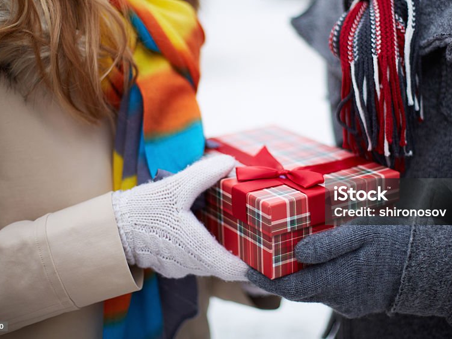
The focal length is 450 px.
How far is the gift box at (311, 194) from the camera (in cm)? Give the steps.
Opposite edges: (203, 195), (397, 195)
True size ≈ 29.8 cm
Apparent size = 397 - 203 = 194 px
Depth = focal length * true size / apparent size = 450 * 29.8 / 194 = 69.1 cm
